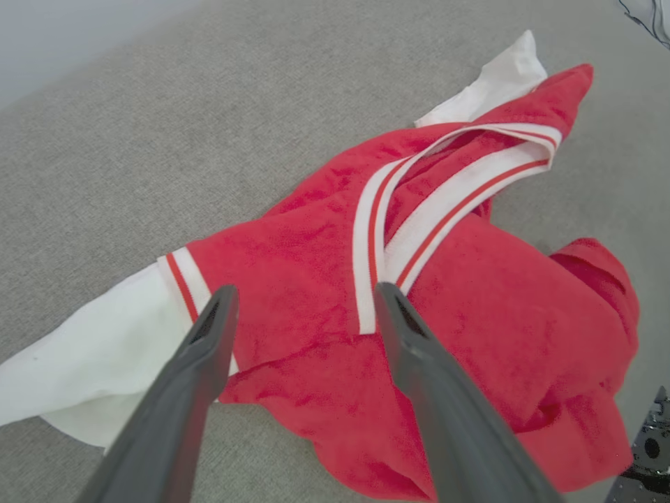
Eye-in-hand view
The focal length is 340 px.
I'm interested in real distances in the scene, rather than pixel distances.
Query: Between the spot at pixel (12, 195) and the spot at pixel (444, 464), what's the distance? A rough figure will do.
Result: around 27 centimeters
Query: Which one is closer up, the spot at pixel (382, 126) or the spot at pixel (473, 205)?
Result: the spot at pixel (473, 205)
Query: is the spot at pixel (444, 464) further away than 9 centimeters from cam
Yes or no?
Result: no
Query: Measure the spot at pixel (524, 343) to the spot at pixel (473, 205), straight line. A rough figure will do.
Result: around 8 centimeters
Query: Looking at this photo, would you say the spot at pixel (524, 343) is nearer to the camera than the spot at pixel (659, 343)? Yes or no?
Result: yes
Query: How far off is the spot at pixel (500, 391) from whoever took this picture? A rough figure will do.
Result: around 17 centimeters
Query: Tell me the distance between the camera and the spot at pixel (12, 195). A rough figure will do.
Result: around 20 centimeters
